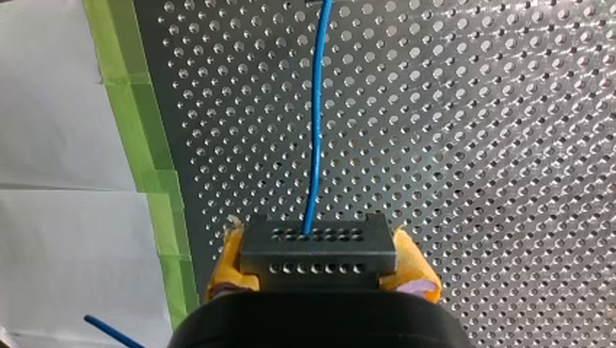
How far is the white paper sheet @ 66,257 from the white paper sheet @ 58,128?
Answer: around 179 millimeters
